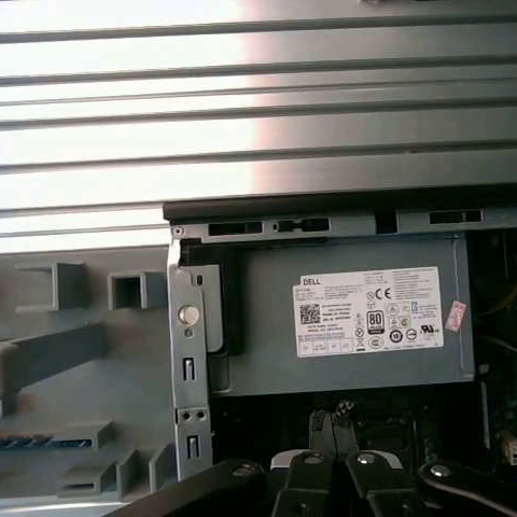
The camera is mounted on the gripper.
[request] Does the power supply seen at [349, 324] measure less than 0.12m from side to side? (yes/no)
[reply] yes
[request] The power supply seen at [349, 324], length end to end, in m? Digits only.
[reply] 0.153
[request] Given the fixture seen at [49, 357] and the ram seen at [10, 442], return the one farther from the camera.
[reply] ram
